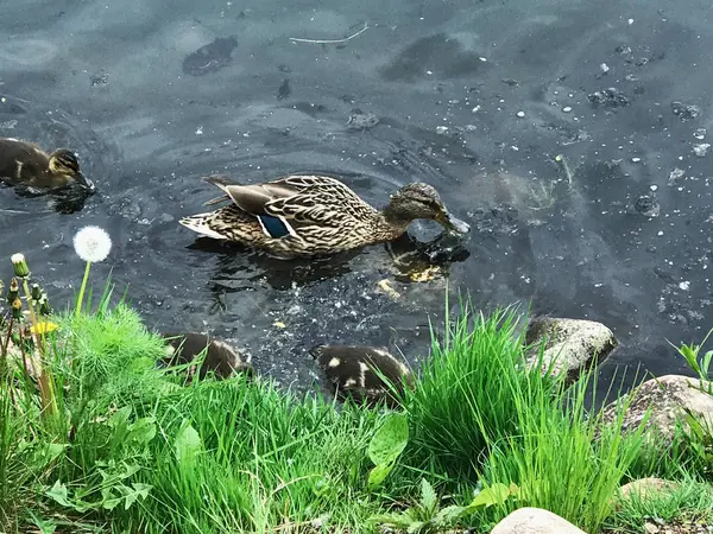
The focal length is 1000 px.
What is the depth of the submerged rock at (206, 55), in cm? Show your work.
Endpoints: (183, 72), (237, 41)
Actual span ≈ 44.9 cm
Span in the image = √((237 − 183)² + (72 − 41)²) = 62 px
Distance from the camera = focal length × actual span ÷ span in the image = 1000 × 44.9 ÷ 62 = 724.2 cm
